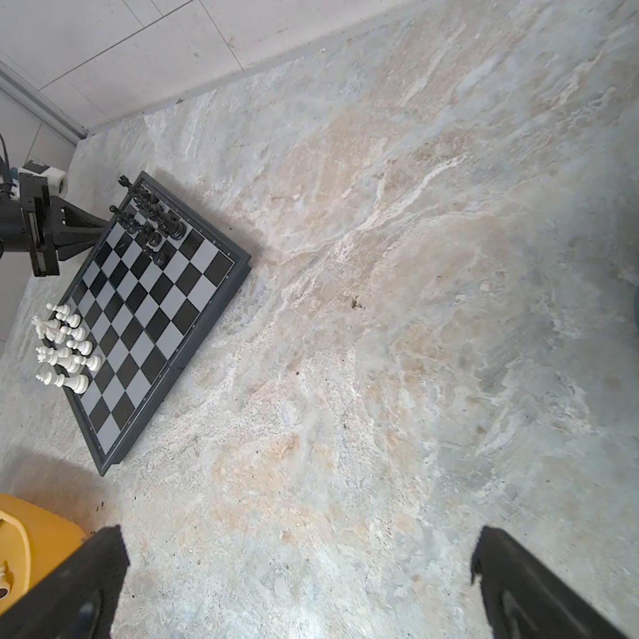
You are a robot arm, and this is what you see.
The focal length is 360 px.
how far till the fingertips are even with the board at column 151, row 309
About 30.6 cm, forward only.
gripper has to go left to reach the white pawn at column 76, row 382?
Yes.
lateral offset of the board from the gripper fingers?
Best guess: 15.5 cm to the left.
Distance from the jaw tips to the white pawn at column 76, row 382 along the approach axis?
30.3 cm more.
